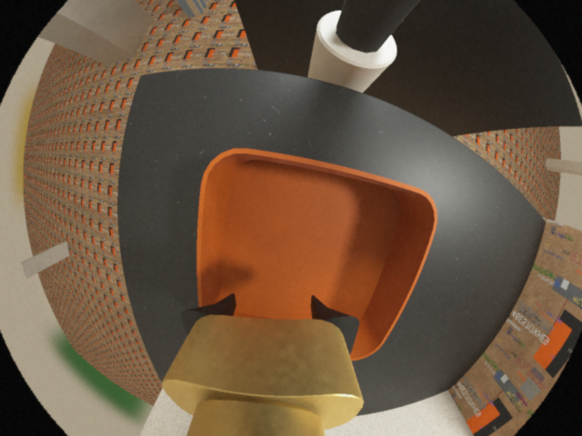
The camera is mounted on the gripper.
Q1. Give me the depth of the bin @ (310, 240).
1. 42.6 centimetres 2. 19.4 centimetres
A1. 2. 19.4 centimetres

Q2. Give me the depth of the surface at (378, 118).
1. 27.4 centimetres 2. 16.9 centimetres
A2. 2. 16.9 centimetres

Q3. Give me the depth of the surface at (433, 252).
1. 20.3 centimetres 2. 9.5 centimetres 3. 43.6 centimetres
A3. 1. 20.3 centimetres

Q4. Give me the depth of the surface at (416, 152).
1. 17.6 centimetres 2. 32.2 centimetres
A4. 1. 17.6 centimetres

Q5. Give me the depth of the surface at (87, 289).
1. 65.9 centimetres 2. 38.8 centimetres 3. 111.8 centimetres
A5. 3. 111.8 centimetres

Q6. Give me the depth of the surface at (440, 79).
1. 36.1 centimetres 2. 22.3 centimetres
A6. 1. 36.1 centimetres

